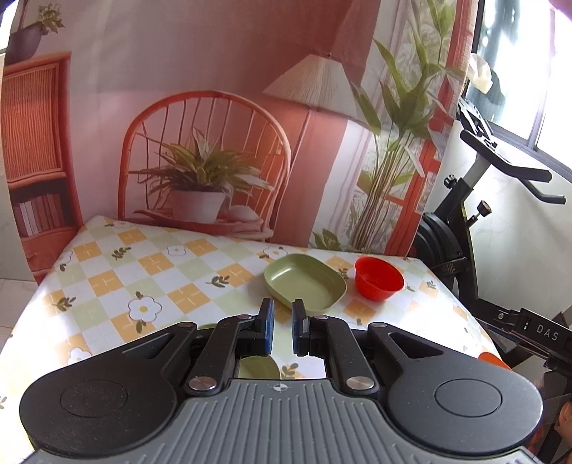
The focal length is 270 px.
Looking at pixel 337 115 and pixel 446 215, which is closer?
pixel 337 115

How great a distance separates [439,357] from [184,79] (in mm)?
568

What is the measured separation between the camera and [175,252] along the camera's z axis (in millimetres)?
518

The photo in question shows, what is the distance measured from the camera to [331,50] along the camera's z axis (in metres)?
0.47

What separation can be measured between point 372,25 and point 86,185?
0.78m

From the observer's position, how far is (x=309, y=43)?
45.2 centimetres

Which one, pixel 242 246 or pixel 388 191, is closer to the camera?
pixel 242 246

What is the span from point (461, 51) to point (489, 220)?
0.70 m

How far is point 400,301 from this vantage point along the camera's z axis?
545mm

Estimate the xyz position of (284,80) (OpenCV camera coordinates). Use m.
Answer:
(0.007, -0.342, 0.497)

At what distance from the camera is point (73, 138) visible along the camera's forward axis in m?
0.42

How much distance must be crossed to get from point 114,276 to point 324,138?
0.55m

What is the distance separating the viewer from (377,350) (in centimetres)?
8.0

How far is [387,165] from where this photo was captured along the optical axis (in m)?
0.70

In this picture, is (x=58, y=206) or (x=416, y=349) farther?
(x=58, y=206)

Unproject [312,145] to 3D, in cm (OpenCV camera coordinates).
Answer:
(7.6, -23.1, 61.5)

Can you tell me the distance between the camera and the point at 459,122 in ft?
3.18
